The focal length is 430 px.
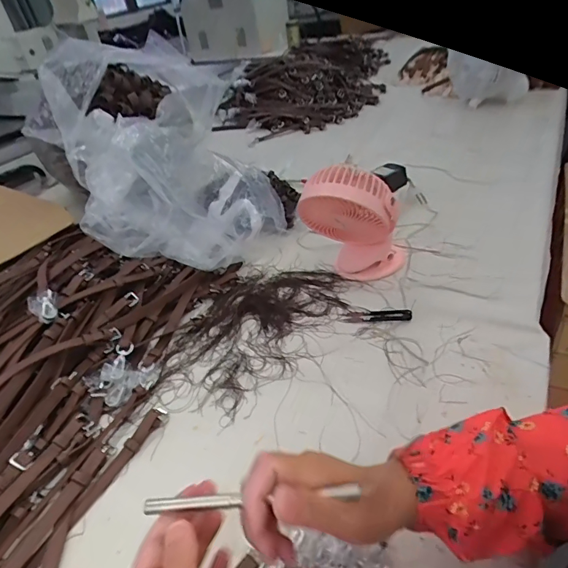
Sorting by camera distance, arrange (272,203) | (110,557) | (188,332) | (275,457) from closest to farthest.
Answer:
(275,457)
(110,557)
(188,332)
(272,203)

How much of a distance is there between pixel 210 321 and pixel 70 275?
0.23 meters

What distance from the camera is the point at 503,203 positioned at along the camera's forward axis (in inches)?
40.71

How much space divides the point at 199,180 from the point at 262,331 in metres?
0.32

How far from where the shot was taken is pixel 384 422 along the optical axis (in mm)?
488

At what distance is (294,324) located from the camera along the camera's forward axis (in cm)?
63.4

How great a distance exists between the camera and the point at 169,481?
0.47m

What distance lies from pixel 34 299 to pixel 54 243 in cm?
19.5

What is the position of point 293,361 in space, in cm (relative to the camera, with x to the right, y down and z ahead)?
(1.3, 10.4, 57.2)

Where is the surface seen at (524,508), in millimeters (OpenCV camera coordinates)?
(179, 167, 317)

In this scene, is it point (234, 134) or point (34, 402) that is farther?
point (234, 134)

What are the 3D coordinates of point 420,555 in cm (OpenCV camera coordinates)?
(11.9, 23.7, 37.4)

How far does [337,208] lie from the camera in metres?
0.59

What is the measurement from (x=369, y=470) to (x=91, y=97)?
784 mm

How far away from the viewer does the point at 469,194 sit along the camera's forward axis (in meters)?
0.93

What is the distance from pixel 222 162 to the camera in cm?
77.7

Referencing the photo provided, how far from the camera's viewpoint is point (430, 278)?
65.0cm

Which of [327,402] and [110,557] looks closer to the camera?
[110,557]

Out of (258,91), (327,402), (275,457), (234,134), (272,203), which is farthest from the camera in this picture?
(258,91)

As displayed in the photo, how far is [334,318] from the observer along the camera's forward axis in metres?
0.63

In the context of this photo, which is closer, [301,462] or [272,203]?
[301,462]

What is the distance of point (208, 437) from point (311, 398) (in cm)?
13.3

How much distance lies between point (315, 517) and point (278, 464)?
4.0 centimetres
